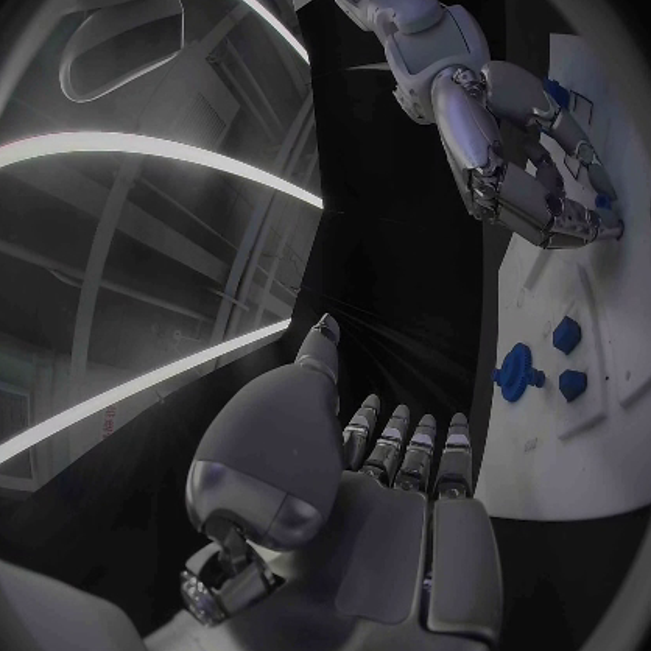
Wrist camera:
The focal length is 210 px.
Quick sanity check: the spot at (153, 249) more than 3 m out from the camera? no
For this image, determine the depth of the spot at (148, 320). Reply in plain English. Roughly 1.99 m from the viewpoint.
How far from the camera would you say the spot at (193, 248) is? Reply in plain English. Looks like 2.26 m.
